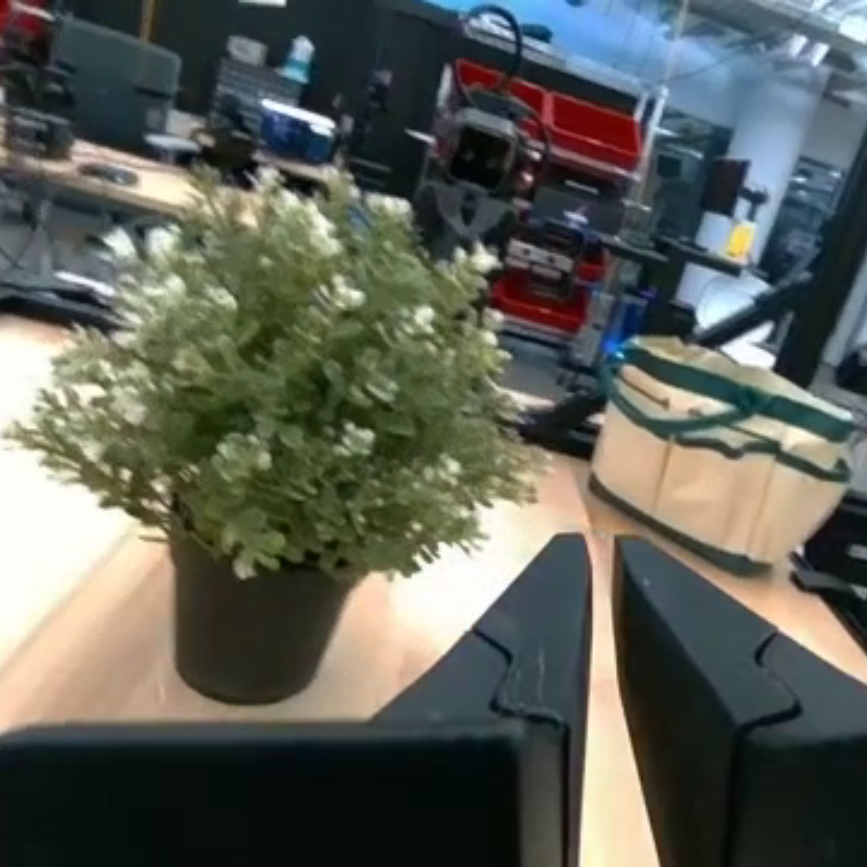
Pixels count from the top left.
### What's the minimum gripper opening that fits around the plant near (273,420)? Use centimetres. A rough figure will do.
16 cm

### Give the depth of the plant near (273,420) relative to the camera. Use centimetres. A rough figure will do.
24 cm

